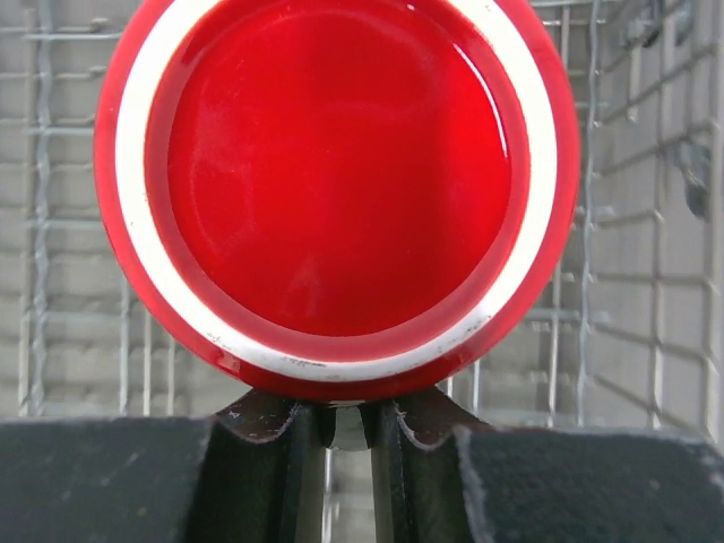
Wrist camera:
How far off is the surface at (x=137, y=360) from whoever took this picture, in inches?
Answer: 10.9 inches
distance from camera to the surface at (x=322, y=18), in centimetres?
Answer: 7.7 centimetres
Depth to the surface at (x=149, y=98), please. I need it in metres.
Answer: 0.075 metres
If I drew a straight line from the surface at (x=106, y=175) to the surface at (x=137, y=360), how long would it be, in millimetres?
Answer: 236 millimetres
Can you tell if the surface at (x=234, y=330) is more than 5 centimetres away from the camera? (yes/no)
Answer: yes
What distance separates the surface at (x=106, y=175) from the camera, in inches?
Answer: 3.0 inches
